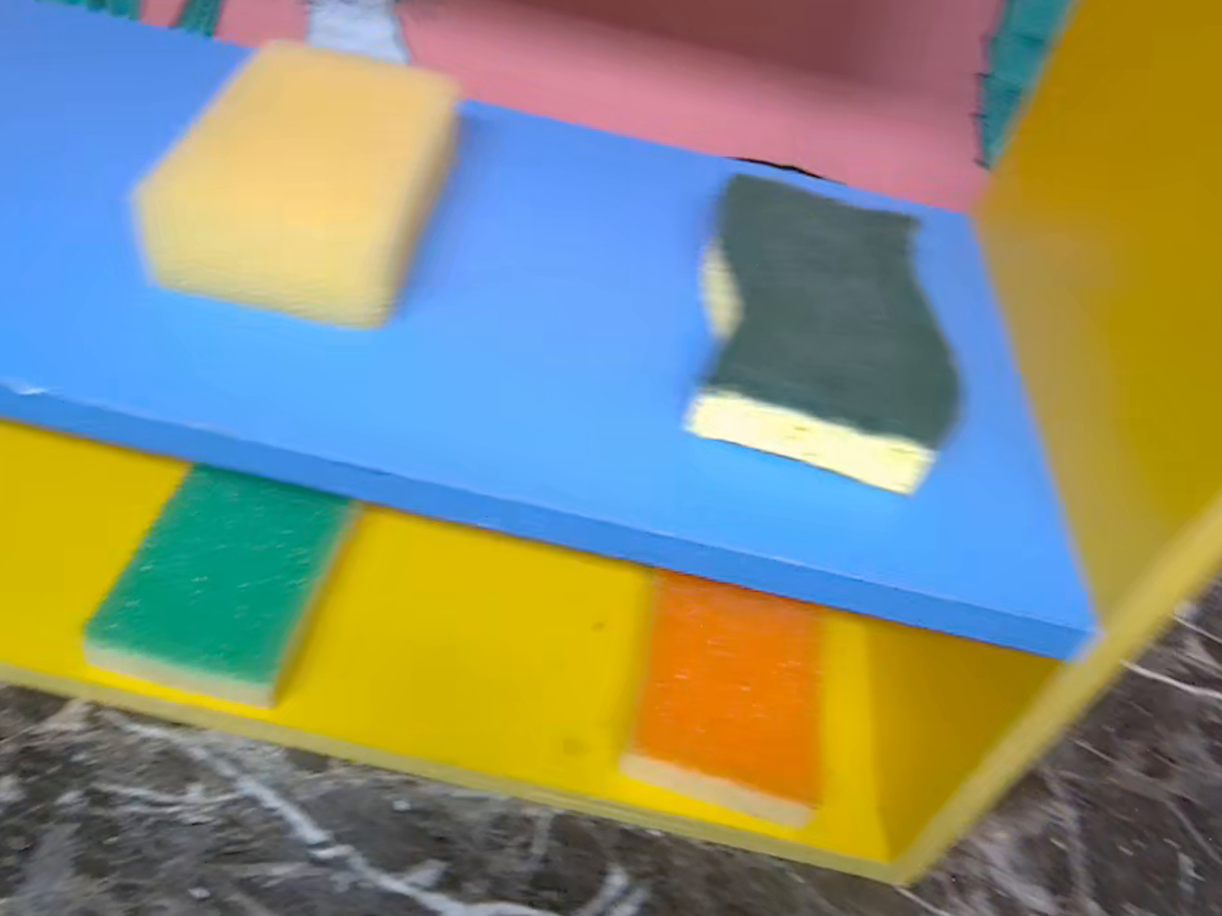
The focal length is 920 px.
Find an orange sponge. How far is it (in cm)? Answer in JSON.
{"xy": [724, 693], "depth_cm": 33.9}
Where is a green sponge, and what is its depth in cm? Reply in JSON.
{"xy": [221, 595], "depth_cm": 33.2}
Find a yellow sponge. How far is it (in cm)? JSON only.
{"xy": [298, 180], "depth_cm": 26.0}
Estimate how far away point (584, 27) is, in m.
0.526
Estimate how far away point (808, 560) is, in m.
0.232
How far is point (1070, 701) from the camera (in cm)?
25.1
